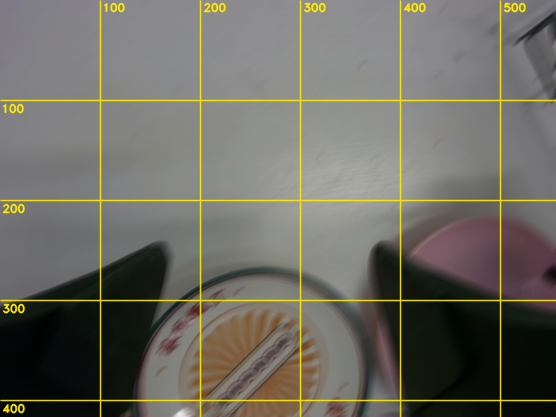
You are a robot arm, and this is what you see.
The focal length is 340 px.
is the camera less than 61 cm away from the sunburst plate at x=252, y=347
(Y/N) Y.
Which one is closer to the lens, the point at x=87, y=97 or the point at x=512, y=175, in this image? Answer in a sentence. For the point at x=87, y=97 versus the point at x=512, y=175, closer to the camera is the point at x=87, y=97.
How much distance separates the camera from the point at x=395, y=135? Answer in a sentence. The picture puts the point at x=395, y=135 at a depth of 30.5 cm.
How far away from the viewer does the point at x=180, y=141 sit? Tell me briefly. The depth of the point at x=180, y=141 is 27.2 cm.
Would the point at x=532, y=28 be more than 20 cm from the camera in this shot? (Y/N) Y.
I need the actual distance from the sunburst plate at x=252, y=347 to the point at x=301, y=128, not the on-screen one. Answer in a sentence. The distance separating the sunburst plate at x=252, y=347 and the point at x=301, y=128 is roughly 19.3 cm.
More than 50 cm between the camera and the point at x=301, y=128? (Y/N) N.
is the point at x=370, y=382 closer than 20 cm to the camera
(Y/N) N.
